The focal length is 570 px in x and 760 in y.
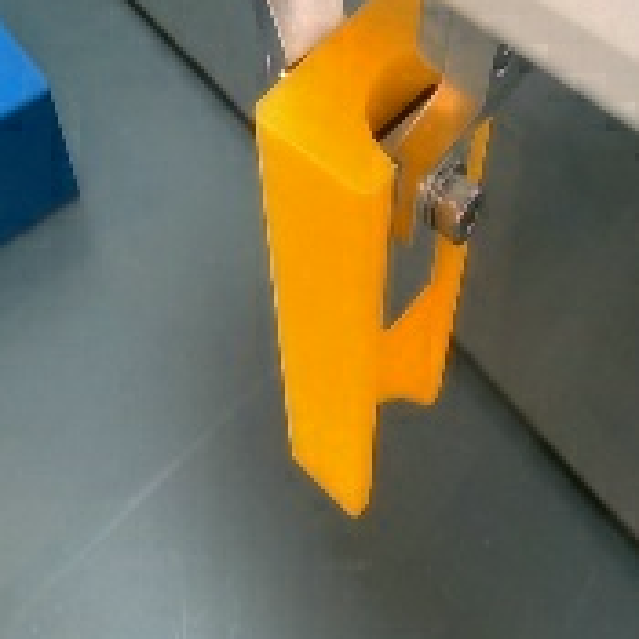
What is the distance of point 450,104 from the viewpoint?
0.382 ft

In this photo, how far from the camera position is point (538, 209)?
249mm

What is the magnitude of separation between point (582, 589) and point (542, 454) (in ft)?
0.152

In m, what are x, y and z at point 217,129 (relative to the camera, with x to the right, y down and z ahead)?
(-0.061, -0.084, 0.345)

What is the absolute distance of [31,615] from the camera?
0.678 ft

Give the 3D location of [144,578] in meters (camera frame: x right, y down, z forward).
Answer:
(-0.067, 0.075, 0.215)

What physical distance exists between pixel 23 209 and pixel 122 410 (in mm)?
104

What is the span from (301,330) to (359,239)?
0.115 feet

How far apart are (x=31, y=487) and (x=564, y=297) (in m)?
0.230

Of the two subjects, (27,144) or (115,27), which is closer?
(27,144)

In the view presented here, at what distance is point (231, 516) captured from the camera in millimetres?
229

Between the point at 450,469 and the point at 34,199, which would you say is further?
the point at 34,199

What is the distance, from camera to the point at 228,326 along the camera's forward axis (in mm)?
275

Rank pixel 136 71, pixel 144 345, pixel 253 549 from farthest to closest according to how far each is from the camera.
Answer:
pixel 136 71 > pixel 144 345 > pixel 253 549

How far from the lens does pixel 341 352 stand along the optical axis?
140 millimetres

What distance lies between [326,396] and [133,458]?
120 millimetres

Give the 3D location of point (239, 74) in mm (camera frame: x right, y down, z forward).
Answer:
(-47, -108, 345)

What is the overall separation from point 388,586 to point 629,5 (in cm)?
18.5

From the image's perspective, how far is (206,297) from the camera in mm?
283

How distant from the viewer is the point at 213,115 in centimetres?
35.1

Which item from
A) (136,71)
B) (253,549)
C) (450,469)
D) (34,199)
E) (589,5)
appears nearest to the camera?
(589,5)

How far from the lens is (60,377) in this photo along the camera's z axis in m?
0.257

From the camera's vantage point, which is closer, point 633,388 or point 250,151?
point 633,388
